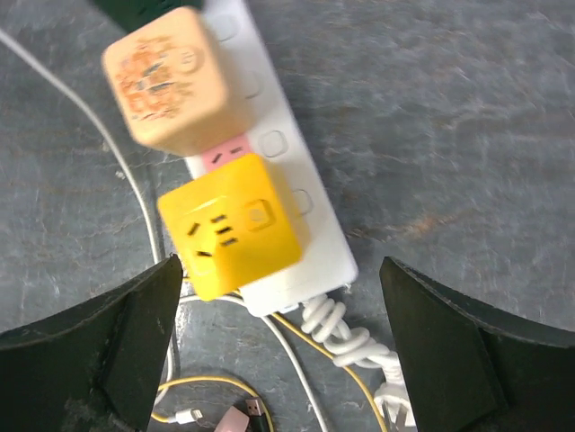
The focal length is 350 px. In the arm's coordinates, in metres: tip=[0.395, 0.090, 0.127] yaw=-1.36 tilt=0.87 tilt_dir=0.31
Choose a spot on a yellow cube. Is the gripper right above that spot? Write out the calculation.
Yellow cube: at (234, 220)
Where the gripper would land: (287, 259)
Error right in the image ≈ -0.026 m
Error up in the image ≈ 0.019 m
Image right, in the arm's axes = (cos(yaw), sin(yaw)) = (cos(-1.36), sin(-1.36)) = (0.209, -0.978)
Image up, in the arm's axes = (-sin(yaw), cos(yaw)) = (0.978, 0.209)
Move = error right × image right + error up × image up = -0.026 × (0.209, -0.978) + 0.019 × (0.978, 0.209) = (0.013, 0.029) m
Goal = tip + move = (0.395, 0.090) + (0.013, 0.029) = (0.408, 0.119) m
Length of the move = √(0.013² + 0.029²) = 0.032 m
Lined up (within 0.02 m)? 0.032 ≥ 0.02, so no
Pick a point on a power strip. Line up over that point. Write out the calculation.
Power strip: at (328, 267)
Where the gripper would land: (287, 259)
Error right in the image ≈ 0.020 m
Error up in the image ≈ -0.011 m
Image right, in the arm's axes = (cos(yaw), sin(yaw)) = (cos(-1.36), sin(-1.36)) = (0.209, -0.978)
Image up, in the arm's axes = (-sin(yaw), cos(yaw)) = (0.978, 0.209)
Move = error right × image right + error up × image up = 0.020 × (0.209, -0.978) + (-0.011) × (0.978, 0.209) = (-0.007, -0.022) m
Goal = tip + move = (0.395, 0.090) + (-0.007, -0.022) = (0.388, 0.068) m
Length of the move = √((-0.007)² + (-0.022)²) = 0.023 m
Already lined up (within 0.02 m)? 0.023 ≥ 0.02, so no
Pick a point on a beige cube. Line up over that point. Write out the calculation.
Beige cube: at (171, 76)
Where the gripper would land: (287, 259)
Error right in the image ≈ -0.057 m
Error up in the image ≈ 0.091 m
Image right, in the arm's axes = (cos(yaw), sin(yaw)) = (cos(-1.36), sin(-1.36)) = (0.209, -0.978)
Image up, in the arm's axes = (-sin(yaw), cos(yaw)) = (0.978, 0.209)
Move = error right × image right + error up × image up = -0.057 × (0.209, -0.978) + 0.091 × (0.978, 0.209) = (0.077, 0.075) m
Goal = tip + move = (0.395, 0.090) + (0.077, 0.075) = (0.472, 0.165) m
Length of the move = √(0.077² + 0.075²) = 0.107 m
Already lined up (within 0.02 m)? 0.107 ≥ 0.02, so no
